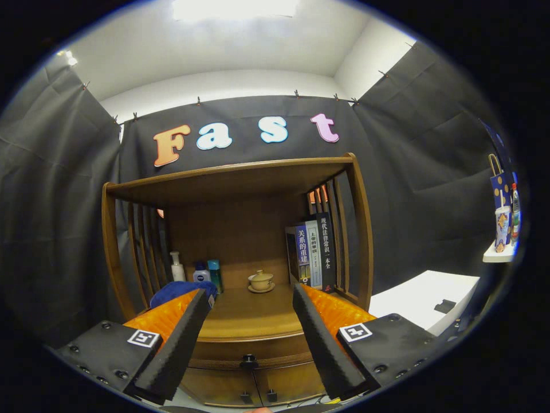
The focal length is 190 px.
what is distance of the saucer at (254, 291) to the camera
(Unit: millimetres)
Approximately 568 mm.
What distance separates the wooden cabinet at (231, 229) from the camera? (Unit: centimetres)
Approximately 67.7 cm.
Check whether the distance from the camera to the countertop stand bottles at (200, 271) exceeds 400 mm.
Yes.
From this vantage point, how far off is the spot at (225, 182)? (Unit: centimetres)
Approximately 41.9 cm.
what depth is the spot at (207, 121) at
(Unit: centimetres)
Approximately 108.9 cm.
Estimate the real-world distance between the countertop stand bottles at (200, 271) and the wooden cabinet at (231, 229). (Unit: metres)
Approximately 0.210 m.
